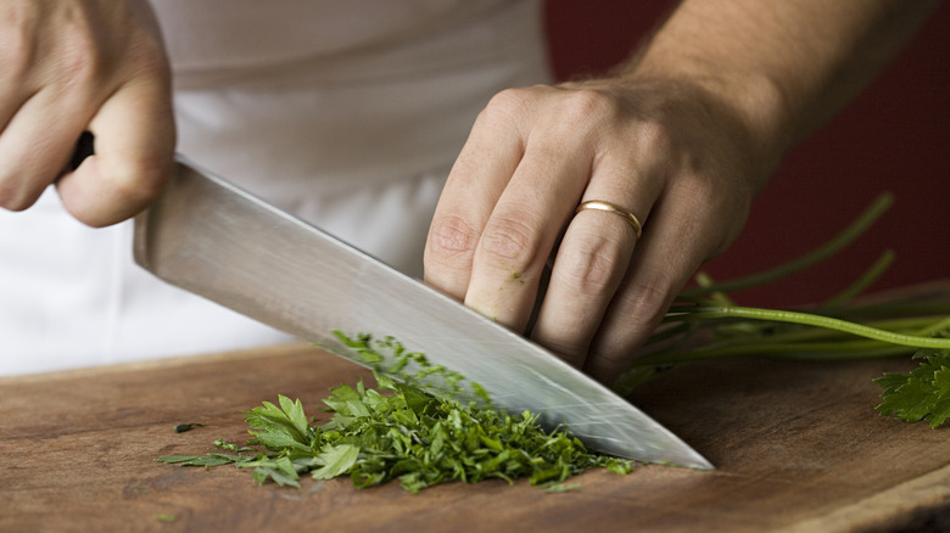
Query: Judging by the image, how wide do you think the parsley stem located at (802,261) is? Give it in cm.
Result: 0.4 centimetres.
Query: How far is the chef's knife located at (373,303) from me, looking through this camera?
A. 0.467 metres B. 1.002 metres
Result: A. 0.467 metres
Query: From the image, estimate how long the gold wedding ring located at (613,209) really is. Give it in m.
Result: 0.020 metres.
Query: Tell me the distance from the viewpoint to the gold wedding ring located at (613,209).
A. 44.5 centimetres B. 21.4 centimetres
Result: A. 44.5 centimetres
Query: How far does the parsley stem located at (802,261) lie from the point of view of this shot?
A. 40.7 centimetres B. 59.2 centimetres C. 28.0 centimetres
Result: B. 59.2 centimetres
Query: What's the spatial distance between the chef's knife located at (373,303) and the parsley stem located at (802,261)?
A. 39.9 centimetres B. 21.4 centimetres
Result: B. 21.4 centimetres
